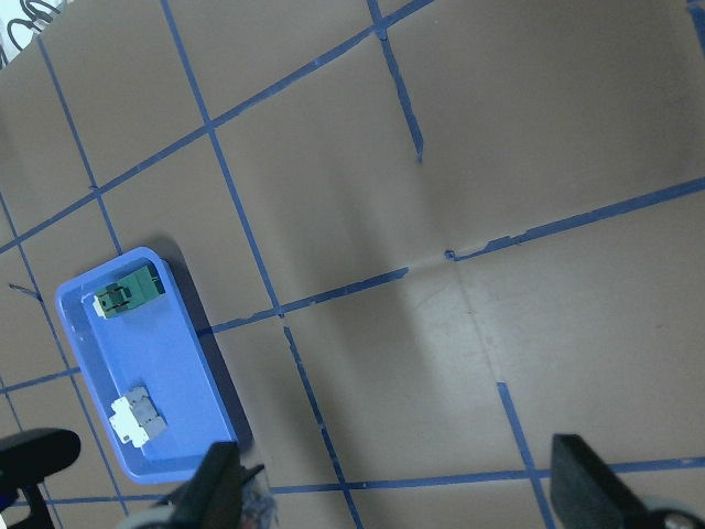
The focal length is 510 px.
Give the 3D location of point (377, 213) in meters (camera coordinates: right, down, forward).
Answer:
(0.024, -0.054, 0.542)

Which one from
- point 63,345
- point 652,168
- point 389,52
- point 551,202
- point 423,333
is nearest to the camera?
point 652,168

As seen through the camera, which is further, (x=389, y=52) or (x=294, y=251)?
(x=294, y=251)

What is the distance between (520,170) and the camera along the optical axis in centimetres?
46.7

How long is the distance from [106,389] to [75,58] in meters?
0.490

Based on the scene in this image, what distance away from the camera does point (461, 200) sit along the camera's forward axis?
498 millimetres

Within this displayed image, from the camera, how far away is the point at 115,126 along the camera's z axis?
690 mm

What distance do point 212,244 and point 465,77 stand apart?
0.369m

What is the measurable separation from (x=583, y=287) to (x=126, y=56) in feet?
1.993

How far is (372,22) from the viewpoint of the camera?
0.500 metres

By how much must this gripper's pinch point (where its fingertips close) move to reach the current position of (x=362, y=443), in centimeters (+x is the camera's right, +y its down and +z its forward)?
(-0.2, 15.7, 45.5)

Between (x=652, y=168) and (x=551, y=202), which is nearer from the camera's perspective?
(x=652, y=168)

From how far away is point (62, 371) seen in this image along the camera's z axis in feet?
2.869

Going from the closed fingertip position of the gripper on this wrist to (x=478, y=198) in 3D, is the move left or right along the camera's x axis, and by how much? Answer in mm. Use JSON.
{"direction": "right", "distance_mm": 107}

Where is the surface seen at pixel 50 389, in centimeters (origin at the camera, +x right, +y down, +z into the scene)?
(-54.0, 22.1, 90.4)

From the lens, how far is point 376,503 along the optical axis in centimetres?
62.6

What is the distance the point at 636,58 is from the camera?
409 millimetres

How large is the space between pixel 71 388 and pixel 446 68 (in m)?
0.797

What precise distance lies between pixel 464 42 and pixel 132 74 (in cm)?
43.2

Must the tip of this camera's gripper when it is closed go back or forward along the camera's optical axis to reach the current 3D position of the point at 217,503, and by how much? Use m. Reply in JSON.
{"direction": "back", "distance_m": 0.039}

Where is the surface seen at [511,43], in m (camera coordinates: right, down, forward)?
(0.137, -0.193, 0.448)

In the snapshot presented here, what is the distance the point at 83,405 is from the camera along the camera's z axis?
867 millimetres

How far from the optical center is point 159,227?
0.693 meters

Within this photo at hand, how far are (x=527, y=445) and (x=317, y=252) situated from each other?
301 mm

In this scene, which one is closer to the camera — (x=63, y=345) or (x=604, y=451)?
(x=604, y=451)

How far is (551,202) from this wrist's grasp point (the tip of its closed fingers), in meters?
0.362

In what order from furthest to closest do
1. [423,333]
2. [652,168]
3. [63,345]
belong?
[63,345], [423,333], [652,168]
